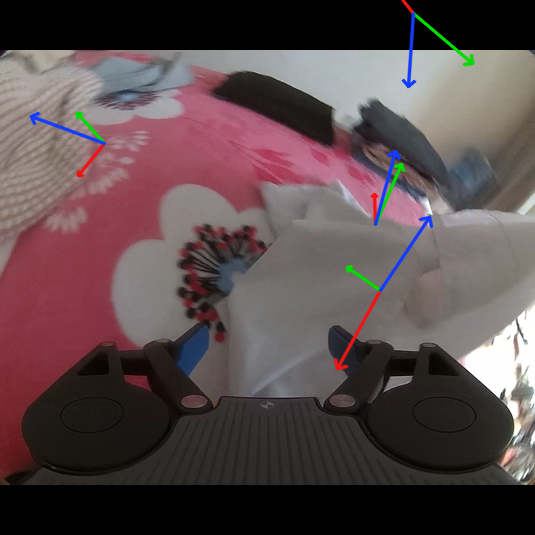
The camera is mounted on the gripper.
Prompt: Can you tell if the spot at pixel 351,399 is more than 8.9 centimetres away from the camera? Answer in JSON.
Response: {"estimate": false}

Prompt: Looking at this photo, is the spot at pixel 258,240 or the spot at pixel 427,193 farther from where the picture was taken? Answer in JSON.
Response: {"estimate": "spot at pixel 427,193"}

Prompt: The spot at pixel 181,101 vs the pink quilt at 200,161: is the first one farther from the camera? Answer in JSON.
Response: {"estimate": true}

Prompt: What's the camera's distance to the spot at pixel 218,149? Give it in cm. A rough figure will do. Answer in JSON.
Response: {"estimate_cm": 34}

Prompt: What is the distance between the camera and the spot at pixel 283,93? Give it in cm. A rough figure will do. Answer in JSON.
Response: {"estimate_cm": 50}

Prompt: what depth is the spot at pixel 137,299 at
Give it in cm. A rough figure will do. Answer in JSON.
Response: {"estimate_cm": 20}

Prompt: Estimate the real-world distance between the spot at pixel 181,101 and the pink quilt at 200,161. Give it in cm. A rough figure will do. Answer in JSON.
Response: {"estimate_cm": 20}

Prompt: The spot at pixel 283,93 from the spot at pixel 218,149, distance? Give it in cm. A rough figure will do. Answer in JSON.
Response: {"estimate_cm": 31}

